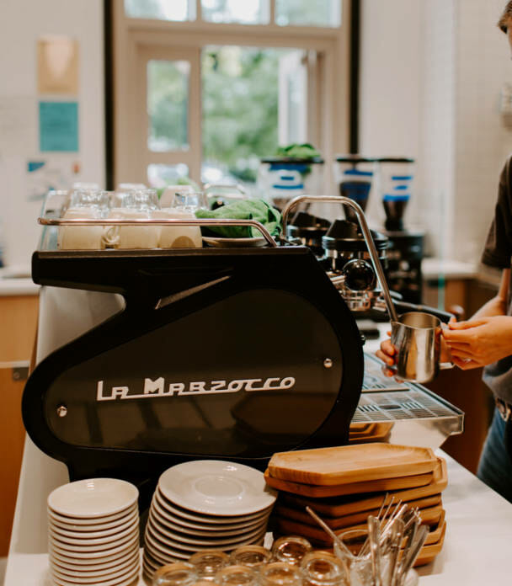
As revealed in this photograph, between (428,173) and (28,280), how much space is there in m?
2.25

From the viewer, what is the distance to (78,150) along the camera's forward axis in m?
3.48

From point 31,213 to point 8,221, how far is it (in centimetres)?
12

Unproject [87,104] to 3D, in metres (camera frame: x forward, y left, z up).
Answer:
(3.47, 0.87, 0.97)

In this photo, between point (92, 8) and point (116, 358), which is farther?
point (92, 8)

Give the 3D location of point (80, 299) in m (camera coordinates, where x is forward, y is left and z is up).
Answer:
(1.63, 0.42, -0.02)

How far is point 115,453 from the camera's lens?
3.30ft

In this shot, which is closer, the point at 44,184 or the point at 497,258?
the point at 497,258

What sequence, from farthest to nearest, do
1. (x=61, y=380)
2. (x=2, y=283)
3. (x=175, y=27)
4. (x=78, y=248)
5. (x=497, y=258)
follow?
(x=175, y=27) > (x=2, y=283) > (x=497, y=258) > (x=78, y=248) > (x=61, y=380)

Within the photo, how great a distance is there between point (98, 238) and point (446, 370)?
5.50 feet

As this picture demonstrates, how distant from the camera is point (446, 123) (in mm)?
3617

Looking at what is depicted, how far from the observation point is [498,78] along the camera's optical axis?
3521mm

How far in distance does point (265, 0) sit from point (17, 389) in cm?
254

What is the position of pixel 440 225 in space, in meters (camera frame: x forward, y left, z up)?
(3.63, -1.00, 0.37)

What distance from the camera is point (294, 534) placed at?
0.96m

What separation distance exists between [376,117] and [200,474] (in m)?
3.27

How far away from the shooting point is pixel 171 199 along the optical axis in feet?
5.31

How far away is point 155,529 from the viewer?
0.92 meters

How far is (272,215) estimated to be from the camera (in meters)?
1.35

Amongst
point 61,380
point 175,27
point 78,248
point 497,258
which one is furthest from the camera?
point 175,27

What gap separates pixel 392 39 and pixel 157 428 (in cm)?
335

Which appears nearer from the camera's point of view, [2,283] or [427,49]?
[2,283]

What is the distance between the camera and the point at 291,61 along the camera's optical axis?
4539 mm
